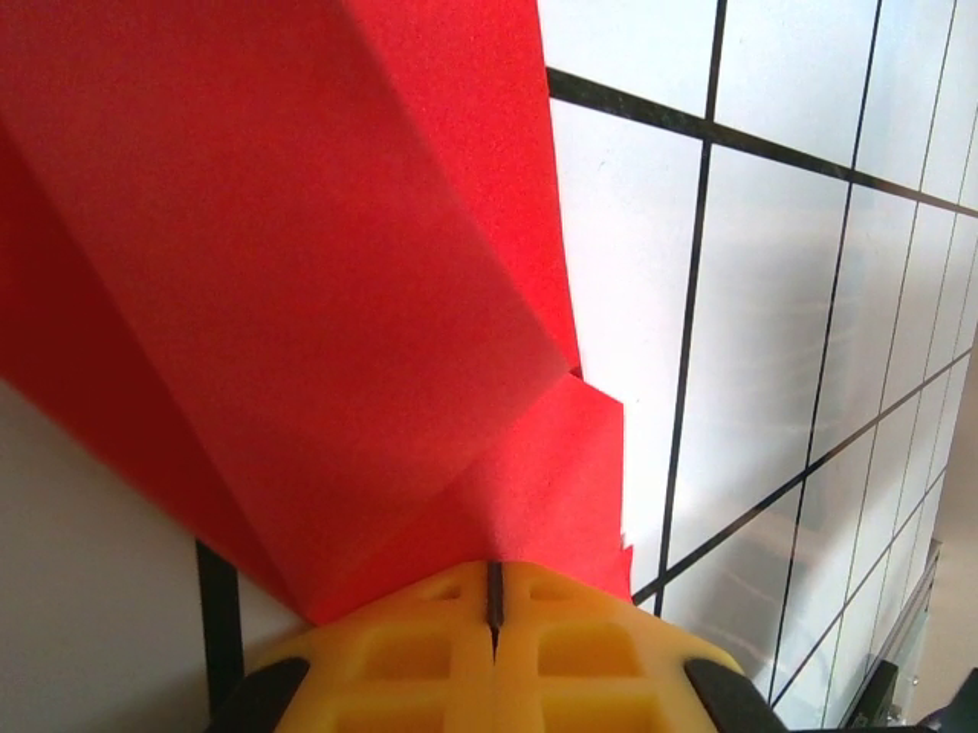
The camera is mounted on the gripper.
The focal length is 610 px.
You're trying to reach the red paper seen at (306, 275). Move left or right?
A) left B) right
A) left
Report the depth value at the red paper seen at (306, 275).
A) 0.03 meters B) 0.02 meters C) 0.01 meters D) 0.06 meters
D) 0.06 meters
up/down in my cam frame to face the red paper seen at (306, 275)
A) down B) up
B) up
